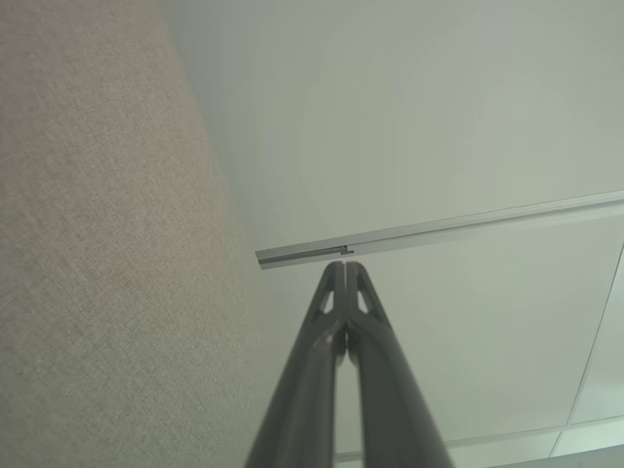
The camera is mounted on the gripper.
the surface at x=611, y=416 z-depth (centimeters)	115
sensor-to-surface at x=217, y=95 distance (centimeters)	69
measured depth of the surface at x=88, y=162 (centimeters)	22
distance from camera to the surface at x=418, y=275 (centimeters)	87
Euclidean distance the surface at x=515, y=340 to the surface at x=88, y=162 (centimeters)	119
sensor-to-surface at x=515, y=340 distance (centimeters)	97
